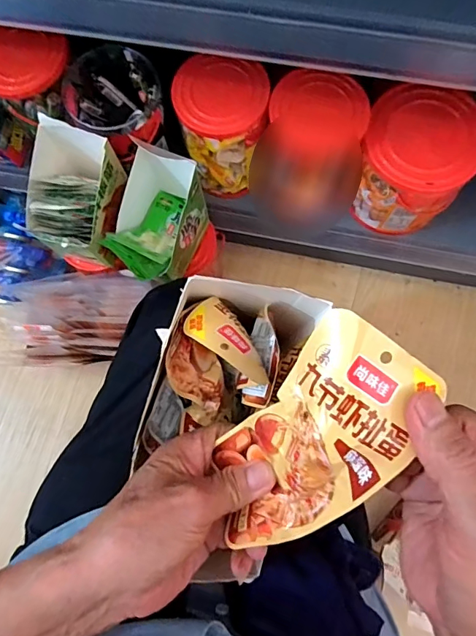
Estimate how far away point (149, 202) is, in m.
0.596
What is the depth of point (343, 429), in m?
0.215
